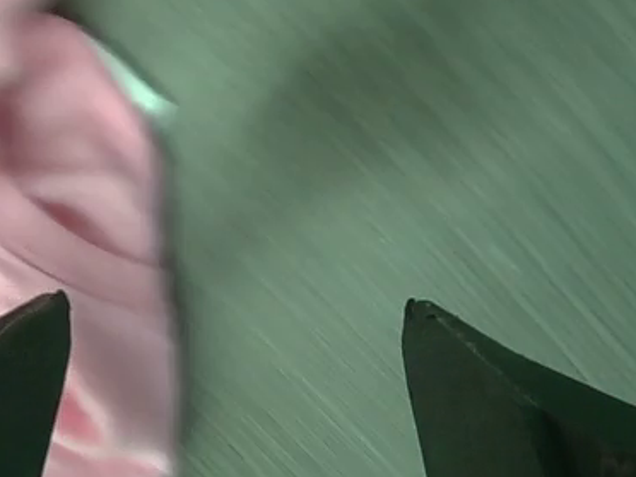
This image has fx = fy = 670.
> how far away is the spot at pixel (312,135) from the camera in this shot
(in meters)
0.228 meters
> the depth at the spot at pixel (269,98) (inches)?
8.9 inches
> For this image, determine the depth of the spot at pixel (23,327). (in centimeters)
11.6 centimeters
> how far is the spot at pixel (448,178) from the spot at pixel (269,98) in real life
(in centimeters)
6.6 centimeters
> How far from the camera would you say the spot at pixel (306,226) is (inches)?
9.5 inches
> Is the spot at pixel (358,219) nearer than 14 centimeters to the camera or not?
Nope
